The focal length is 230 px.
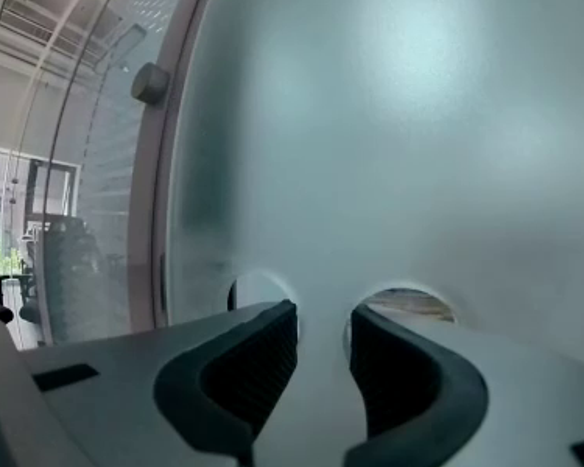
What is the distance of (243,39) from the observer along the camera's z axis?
0.442ft

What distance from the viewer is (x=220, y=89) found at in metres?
0.144

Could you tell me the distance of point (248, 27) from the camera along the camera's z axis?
0.132 metres

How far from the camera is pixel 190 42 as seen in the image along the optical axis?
160mm

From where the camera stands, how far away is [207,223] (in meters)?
0.157

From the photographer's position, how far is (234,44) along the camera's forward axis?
0.449 feet

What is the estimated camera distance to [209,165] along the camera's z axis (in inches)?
5.97

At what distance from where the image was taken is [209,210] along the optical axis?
156mm
